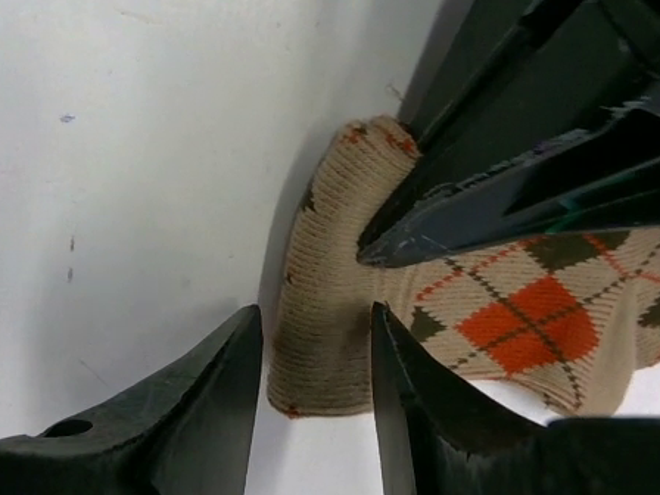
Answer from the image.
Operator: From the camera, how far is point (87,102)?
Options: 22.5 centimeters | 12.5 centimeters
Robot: 12.5 centimeters
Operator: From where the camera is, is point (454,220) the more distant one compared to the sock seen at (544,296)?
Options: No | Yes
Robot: No
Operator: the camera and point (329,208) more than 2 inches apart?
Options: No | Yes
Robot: Yes
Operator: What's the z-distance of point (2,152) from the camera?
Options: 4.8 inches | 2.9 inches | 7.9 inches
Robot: 4.8 inches
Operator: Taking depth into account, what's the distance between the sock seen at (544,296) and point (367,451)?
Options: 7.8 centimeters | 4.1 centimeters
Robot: 7.8 centimeters
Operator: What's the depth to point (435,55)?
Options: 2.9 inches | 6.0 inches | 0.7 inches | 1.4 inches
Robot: 6.0 inches
